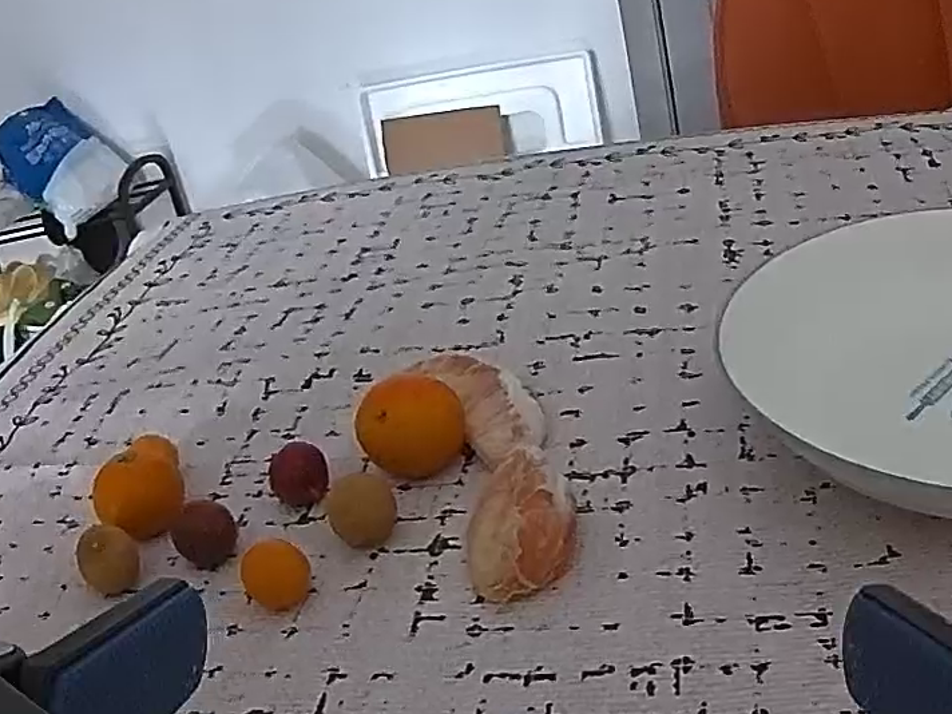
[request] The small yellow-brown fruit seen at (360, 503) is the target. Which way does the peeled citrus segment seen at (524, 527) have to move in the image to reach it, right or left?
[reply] left
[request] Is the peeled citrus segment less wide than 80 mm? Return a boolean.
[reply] True
